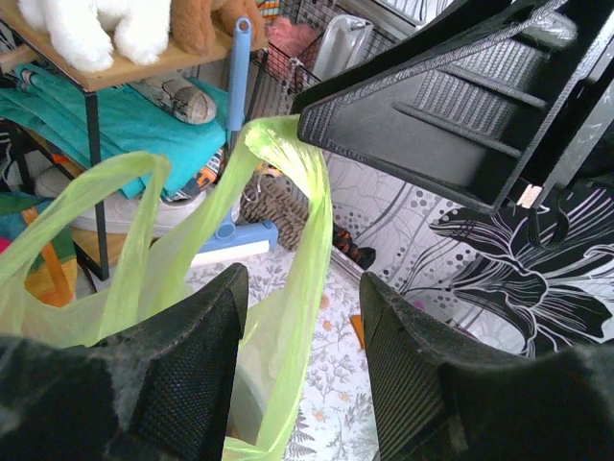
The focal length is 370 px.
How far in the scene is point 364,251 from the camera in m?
0.922

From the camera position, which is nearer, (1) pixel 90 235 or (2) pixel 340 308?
(1) pixel 90 235

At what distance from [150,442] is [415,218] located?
77.4 cm

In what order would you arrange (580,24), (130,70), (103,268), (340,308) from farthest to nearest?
1. (340,308)
2. (103,268)
3. (130,70)
4. (580,24)

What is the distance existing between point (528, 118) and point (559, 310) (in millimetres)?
709

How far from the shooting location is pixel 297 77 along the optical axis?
0.580m

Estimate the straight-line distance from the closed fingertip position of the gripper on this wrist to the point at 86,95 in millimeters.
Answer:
360

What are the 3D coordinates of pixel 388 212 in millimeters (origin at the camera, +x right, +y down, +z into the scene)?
(180, -53, 830)

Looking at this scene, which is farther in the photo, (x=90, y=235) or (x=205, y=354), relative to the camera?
(x=90, y=235)

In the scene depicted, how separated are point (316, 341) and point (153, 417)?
65.7 cm

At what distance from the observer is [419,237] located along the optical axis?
80.8cm

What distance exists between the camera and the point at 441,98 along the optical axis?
130 mm

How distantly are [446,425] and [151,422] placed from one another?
0.050 metres

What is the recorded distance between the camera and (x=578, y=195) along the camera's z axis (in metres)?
0.584

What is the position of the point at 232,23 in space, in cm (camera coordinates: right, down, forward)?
(-10.0, -28.5, 49.4)

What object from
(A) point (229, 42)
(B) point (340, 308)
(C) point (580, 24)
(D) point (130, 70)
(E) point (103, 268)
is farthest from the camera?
(B) point (340, 308)

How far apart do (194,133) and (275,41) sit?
213mm

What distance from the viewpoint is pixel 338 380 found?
2.187 ft

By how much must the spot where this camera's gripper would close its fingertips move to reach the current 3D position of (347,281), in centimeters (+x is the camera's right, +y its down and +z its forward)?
(8.8, 8.1, 64.6)

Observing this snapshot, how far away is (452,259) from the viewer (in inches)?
30.82

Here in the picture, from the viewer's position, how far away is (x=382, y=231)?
2.837 ft

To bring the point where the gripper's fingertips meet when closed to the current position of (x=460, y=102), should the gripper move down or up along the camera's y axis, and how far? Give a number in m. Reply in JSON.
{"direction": "up", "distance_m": 0.063}

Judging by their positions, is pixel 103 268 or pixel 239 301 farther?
pixel 103 268

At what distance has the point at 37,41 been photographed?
38.5 centimetres

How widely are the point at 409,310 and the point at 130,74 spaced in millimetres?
427

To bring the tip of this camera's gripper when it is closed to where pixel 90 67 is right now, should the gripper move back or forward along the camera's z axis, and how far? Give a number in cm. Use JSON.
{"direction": "forward", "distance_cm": 22.6}

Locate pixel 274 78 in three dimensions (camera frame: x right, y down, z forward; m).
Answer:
(-0.054, -0.265, 0.622)
